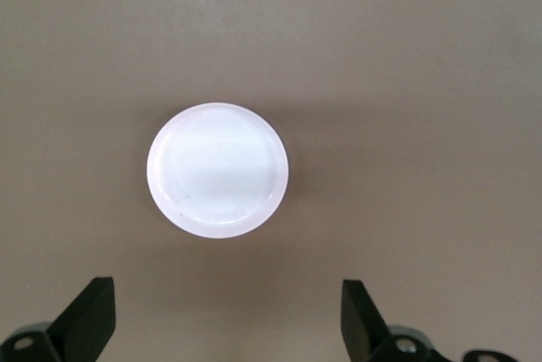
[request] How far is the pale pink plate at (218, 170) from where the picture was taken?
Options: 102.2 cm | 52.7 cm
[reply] 52.7 cm
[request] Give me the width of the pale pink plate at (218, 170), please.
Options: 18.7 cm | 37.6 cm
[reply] 18.7 cm
